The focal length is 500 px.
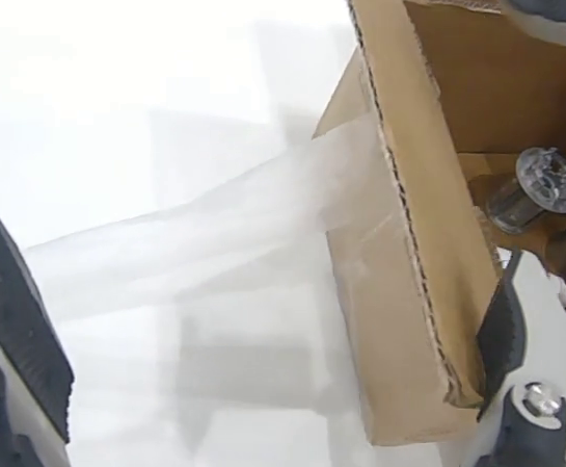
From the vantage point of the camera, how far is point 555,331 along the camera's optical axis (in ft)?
0.33

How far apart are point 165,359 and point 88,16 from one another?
0.31 metres

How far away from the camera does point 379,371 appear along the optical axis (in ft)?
0.99

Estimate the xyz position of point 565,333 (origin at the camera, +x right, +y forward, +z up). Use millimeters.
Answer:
(56, 101, -20)

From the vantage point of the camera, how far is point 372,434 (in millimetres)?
321

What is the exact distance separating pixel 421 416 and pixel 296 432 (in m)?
0.09

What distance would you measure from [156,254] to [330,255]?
12.9cm

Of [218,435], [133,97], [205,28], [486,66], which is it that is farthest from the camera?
[205,28]

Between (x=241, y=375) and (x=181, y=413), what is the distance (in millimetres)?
45

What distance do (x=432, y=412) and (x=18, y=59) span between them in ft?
1.29

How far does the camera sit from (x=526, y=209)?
38.8 cm

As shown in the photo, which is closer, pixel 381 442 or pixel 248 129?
pixel 381 442

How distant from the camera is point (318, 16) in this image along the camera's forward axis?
48.9 centimetres

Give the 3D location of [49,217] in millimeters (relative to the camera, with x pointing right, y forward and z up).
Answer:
(-164, 338, 11)

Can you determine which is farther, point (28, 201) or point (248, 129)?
point (248, 129)

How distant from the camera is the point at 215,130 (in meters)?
0.40

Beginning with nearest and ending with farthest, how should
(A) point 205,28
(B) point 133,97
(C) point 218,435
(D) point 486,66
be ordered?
(C) point 218,435 < (D) point 486,66 < (B) point 133,97 < (A) point 205,28

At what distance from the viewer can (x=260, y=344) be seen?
1.104ft

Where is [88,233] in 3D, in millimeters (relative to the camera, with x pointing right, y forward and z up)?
(-136, 340, 0)

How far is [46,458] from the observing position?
0.257 feet

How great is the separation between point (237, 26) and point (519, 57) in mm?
244

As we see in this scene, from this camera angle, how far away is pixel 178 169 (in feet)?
1.24
